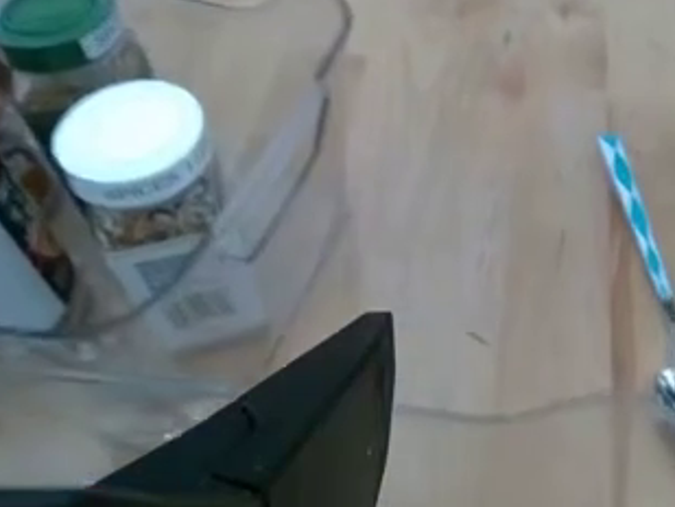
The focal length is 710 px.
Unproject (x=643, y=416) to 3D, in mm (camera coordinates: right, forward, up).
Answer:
(119, 265, -64)

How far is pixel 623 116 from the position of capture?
362 millimetres

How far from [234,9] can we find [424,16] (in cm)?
11.8

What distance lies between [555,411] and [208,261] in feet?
0.468

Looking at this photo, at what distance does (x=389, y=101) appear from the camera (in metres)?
0.388

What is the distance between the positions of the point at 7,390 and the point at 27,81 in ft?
0.398

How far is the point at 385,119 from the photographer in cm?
38.0

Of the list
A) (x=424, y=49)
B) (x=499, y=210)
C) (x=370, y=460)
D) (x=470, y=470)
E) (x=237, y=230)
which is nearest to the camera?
(x=370, y=460)

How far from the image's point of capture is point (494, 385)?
0.281 meters

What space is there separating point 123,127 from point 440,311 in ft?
0.482

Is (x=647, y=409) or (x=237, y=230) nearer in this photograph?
(x=237, y=230)

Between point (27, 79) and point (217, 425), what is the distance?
0.772ft

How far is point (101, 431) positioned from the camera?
0.957ft

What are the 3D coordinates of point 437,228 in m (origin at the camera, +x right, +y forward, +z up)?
(0.048, 0.331, 0.012)

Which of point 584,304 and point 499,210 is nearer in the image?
point 584,304

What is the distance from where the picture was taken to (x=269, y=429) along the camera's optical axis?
72 mm

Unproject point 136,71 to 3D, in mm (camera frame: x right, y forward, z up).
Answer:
(-78, 294, 73)

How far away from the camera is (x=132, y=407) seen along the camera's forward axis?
0.296 metres

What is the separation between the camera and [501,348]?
0.953ft

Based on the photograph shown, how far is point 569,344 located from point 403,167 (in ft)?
0.409

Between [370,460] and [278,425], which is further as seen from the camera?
[370,460]

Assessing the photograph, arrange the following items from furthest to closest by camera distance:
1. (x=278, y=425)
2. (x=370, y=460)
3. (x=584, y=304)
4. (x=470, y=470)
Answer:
(x=584, y=304) > (x=470, y=470) > (x=370, y=460) > (x=278, y=425)

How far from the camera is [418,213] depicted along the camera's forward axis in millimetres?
338
